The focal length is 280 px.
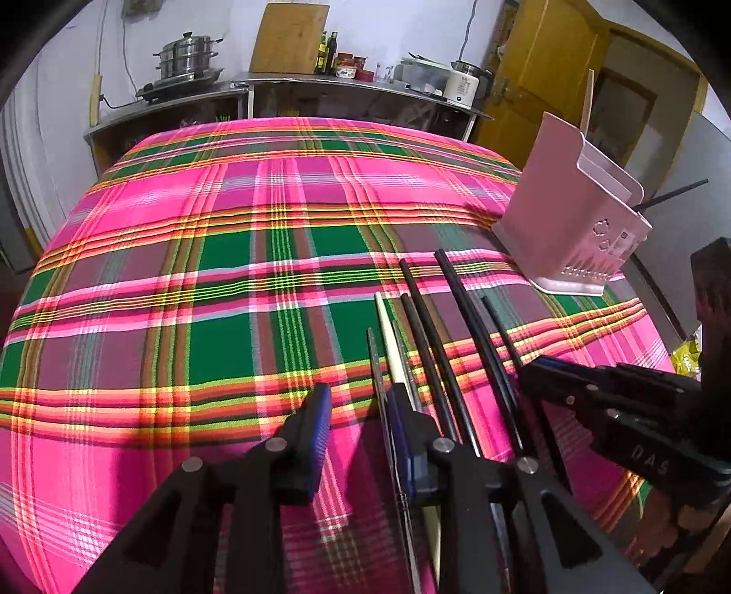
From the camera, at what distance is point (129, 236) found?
162 millimetres

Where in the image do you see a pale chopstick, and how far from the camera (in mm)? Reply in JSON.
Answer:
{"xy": [389, 338], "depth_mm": 152}

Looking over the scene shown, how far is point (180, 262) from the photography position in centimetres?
15.7

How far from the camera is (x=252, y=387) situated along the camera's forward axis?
12.3 centimetres

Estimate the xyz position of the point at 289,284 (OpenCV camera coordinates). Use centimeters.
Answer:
(-4.4, -2.1, 16.3)

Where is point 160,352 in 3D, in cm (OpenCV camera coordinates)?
(-10.7, 1.8, 12.0)

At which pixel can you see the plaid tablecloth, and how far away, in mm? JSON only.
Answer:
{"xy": [192, 256], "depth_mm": 162}

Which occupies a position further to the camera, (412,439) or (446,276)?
(446,276)

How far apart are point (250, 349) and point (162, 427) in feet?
0.20

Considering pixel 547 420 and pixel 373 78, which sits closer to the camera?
pixel 547 420

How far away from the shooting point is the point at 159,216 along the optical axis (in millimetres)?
180

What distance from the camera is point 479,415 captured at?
5.33 inches

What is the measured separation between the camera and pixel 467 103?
3.120 ft

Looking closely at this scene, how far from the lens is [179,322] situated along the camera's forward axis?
13.3 centimetres

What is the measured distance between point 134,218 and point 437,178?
331mm

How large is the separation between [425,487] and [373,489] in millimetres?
53

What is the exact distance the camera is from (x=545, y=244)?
0.20 metres

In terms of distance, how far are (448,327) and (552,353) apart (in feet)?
0.29

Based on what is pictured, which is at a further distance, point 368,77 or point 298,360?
point 368,77
